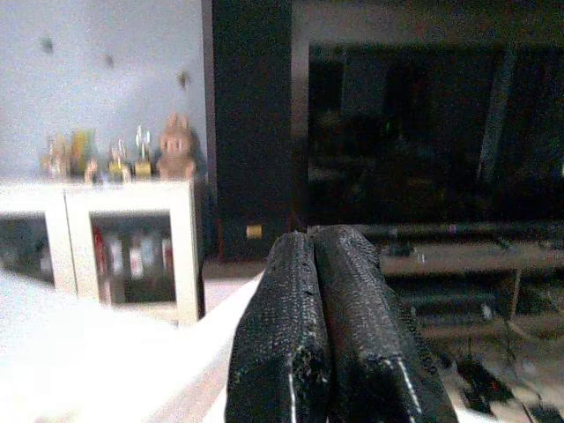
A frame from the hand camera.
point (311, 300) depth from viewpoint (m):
0.065
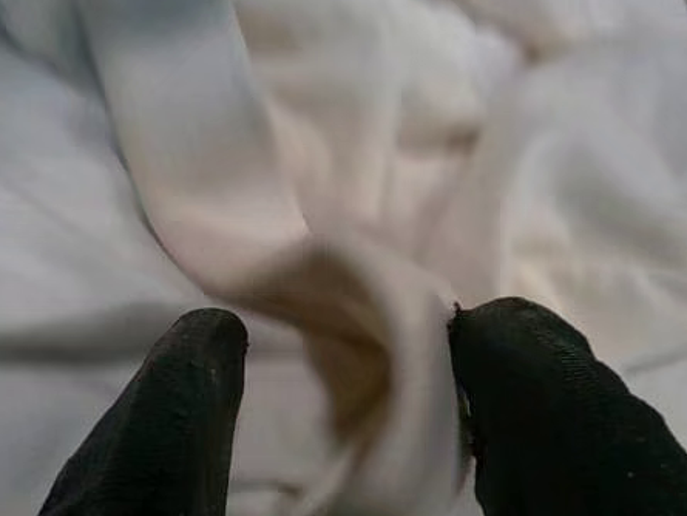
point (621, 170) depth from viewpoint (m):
0.144
